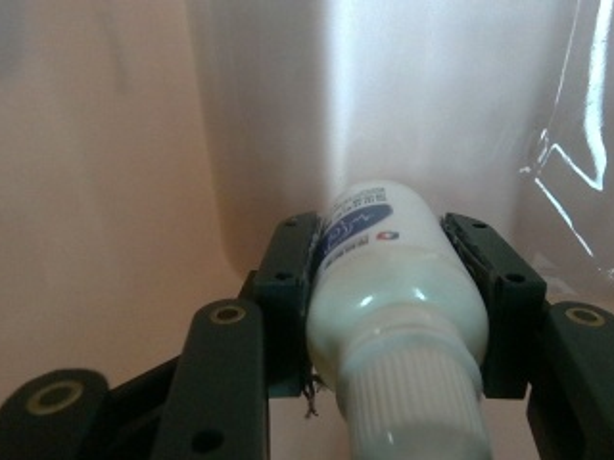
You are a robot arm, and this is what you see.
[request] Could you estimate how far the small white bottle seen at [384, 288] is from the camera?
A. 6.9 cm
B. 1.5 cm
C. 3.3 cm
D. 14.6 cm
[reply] A. 6.9 cm
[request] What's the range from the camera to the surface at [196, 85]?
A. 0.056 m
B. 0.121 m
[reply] B. 0.121 m
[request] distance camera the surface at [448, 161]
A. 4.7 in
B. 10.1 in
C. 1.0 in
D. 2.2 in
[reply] A. 4.7 in
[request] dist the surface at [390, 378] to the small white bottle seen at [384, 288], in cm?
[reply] 1.6 cm
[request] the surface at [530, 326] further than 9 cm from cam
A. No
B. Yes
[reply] A. No
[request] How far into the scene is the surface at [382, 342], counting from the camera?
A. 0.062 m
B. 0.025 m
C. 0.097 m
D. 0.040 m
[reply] A. 0.062 m
